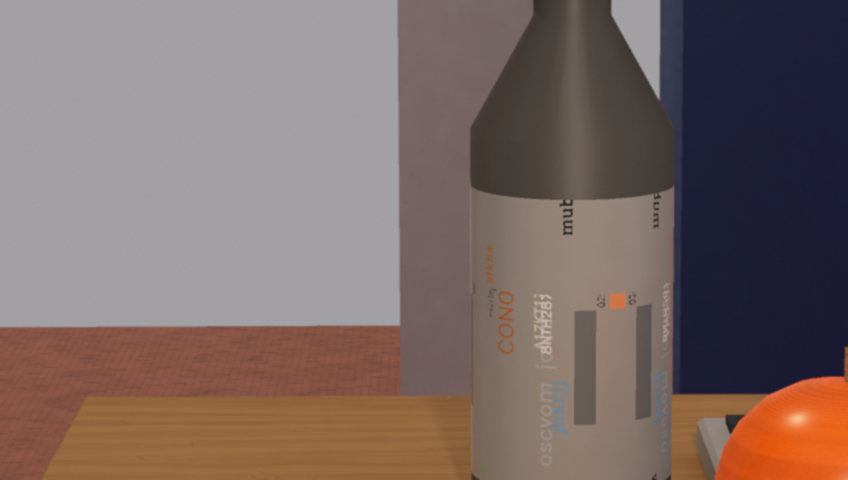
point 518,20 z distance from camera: 4273 millimetres.
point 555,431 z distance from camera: 943 millimetres.
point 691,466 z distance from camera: 1041 millimetres.
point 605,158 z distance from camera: 927 millimetres.
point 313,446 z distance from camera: 1074 millimetres.
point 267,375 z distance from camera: 5054 millimetres.
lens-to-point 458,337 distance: 4358 millimetres.
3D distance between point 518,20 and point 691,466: 3258 millimetres.
